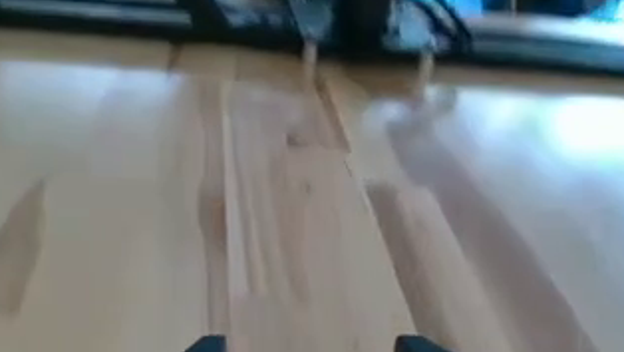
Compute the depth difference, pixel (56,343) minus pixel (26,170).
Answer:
approx. -11.2 centimetres
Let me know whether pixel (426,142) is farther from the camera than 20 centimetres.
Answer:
yes
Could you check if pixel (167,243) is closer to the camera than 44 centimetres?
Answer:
yes
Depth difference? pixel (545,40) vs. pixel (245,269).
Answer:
approx. 36.9 centimetres
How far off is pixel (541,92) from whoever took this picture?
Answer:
approx. 60.0 centimetres
